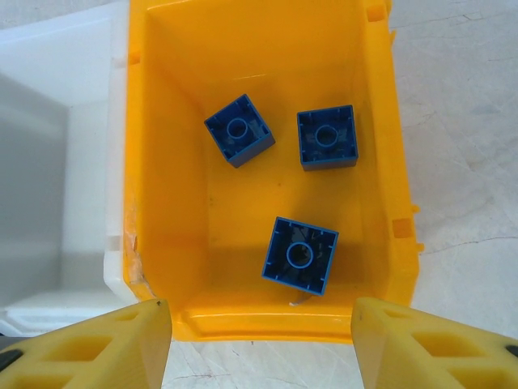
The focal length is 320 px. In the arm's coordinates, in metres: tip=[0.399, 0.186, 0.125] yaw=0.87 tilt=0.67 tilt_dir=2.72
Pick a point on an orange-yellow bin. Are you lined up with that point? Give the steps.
Orange-yellow bin: pixel (162, 121)
Spot straight below the gripper: (290, 289)
Gap right in the picture ≈ -0.061 m
Gap up in the picture ≈ 0.087 m
Picture right, in the arm's axes = (cos(yaw), sin(yaw)) = (cos(0.87), sin(0.87)) = (0.645, 0.764)
Picture up, in the arm's axes = (-sin(yaw), cos(yaw)) = (-0.764, 0.645)
Move = gap right * picture right + gap up * picture up = -0.061 * (0.645, 0.764) + 0.087 * (-0.764, 0.645) = (-0.106, 0.010) m
Goal = tip + move = (0.399, 0.186) + (-0.106, 0.010) = (0.293, 0.196) m
Distance to move = sqrt((-0.106)^2 + 0.010^2) = 0.106 m
Lined up (within 0.02 m)? 0.106 >= 0.02, so no
